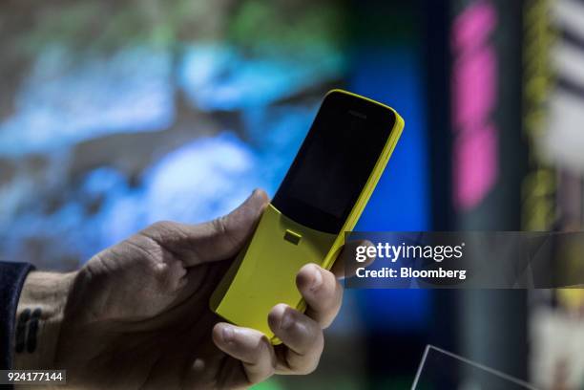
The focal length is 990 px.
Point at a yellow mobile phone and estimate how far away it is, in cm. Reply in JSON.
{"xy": [311, 208], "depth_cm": 49.3}
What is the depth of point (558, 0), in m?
0.617
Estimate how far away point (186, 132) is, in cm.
67.7
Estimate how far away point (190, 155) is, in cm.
67.0
